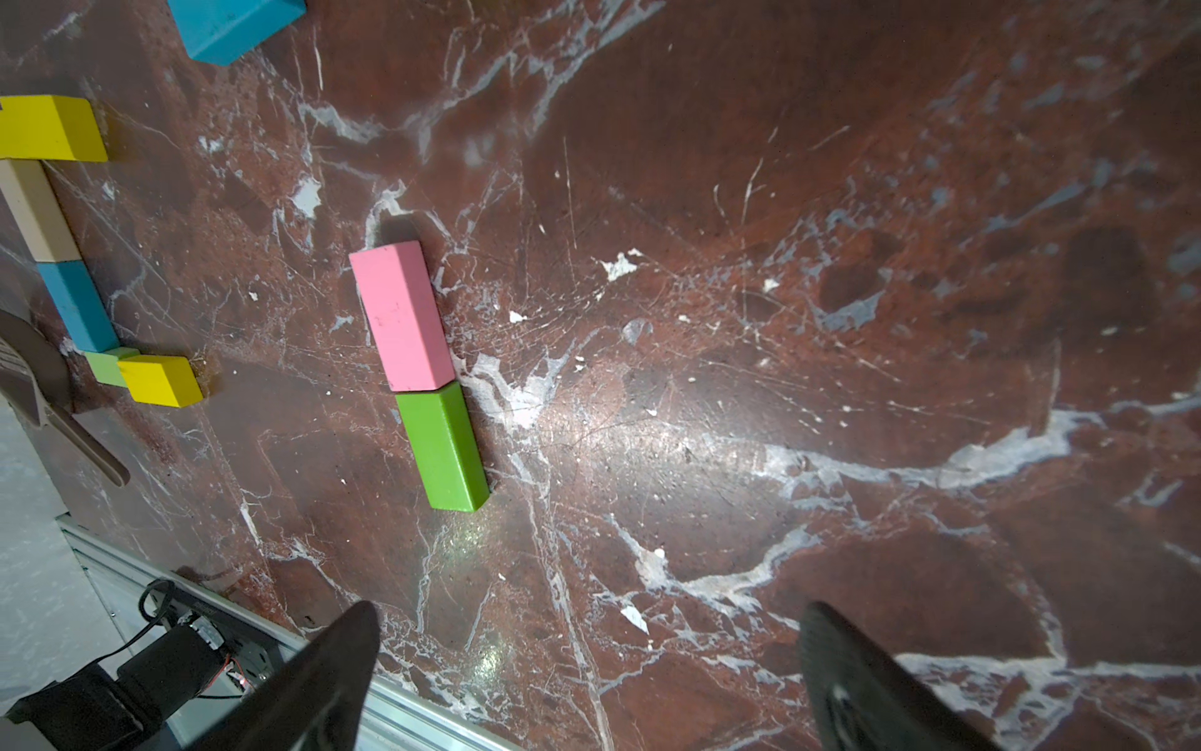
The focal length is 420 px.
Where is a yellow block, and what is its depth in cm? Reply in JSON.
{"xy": [160, 379], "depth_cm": 28.4}
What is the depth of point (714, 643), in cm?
19.9
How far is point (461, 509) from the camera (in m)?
0.211
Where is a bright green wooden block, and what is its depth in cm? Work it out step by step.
Pixel: (435, 420)
Edge pixels: (428, 392), (461, 510)
Size in pixels = sqrt((461 - 428)^2 + (510 - 392)^2) = 123 px
Physical size: about 5.9 cm
Distance from the camera = focal length * physical size / size in pixels = 420 * 5.9 / 123 = 20.1 cm
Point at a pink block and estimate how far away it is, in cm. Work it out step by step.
Pixel: (390, 270)
Edge pixels: (370, 327), (437, 309)
Size in pixels = sqrt((437 - 370)^2 + (327 - 309)^2) = 69 px
Physical size: about 3.2 cm
Distance from the camera = focal length * physical size / size in pixels = 420 * 3.2 / 69 = 19.5 cm
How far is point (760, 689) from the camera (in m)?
0.198
